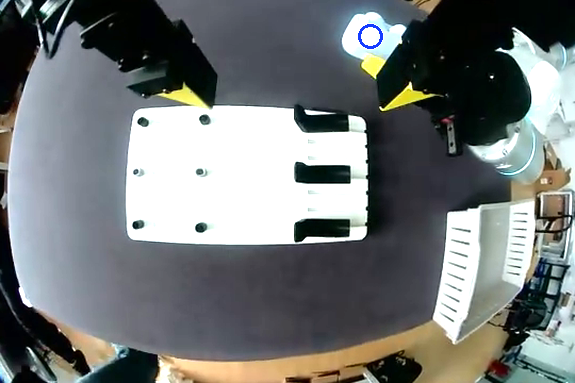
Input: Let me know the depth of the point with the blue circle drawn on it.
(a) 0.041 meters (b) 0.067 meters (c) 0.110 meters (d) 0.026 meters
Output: (c)
